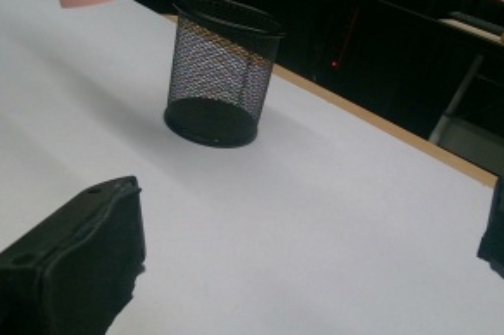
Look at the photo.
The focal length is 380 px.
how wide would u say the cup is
roughly 76 mm
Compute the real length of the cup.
126 mm.
